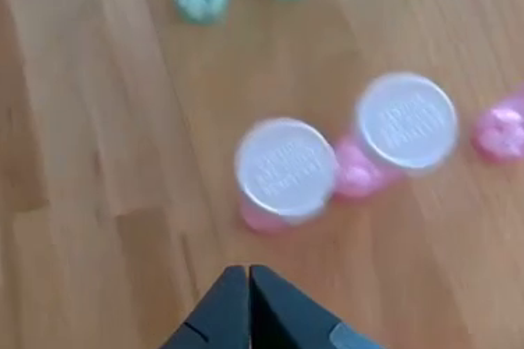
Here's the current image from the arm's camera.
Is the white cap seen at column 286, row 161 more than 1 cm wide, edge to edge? yes
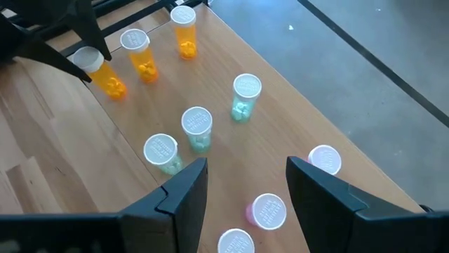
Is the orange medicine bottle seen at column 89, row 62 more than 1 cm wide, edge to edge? yes
